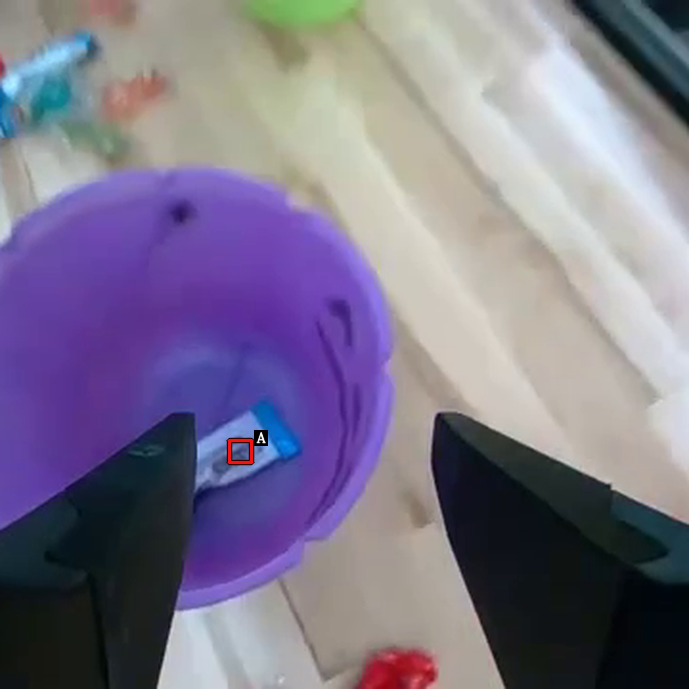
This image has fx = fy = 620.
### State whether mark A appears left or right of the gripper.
left

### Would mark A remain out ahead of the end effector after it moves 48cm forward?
no

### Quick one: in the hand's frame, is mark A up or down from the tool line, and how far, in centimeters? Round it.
down 12cm

